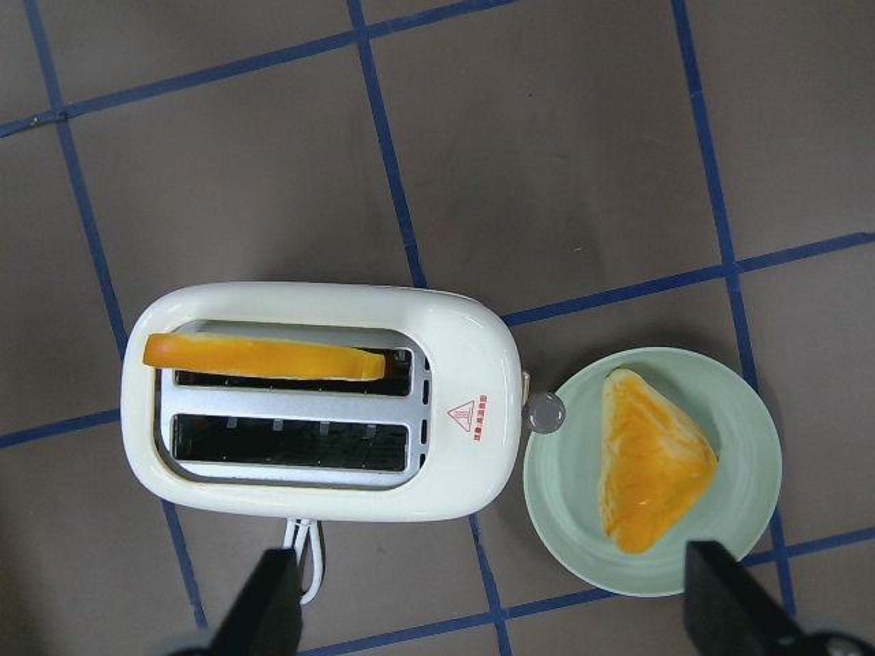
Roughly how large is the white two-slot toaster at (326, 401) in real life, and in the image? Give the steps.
Actual span ≈ 21.9 cm
Opposite edges: (123, 390), (520, 412)
Span in the image = √((520 − 123)² + (412 − 390)²) = 398 px
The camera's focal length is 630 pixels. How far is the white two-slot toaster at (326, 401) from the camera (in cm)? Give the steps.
Distance from the camera = focal length × actual span / span in the image = 630 × 21.9 / 398 = 34.7 cm
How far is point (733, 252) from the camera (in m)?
0.50
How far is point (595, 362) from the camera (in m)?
0.48
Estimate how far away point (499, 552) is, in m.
0.52
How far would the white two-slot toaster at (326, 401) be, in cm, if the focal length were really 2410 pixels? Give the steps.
Distance from the camera = focal length × actual span / span in the image = 2410 × 21.9 / 398 = 132.6 cm
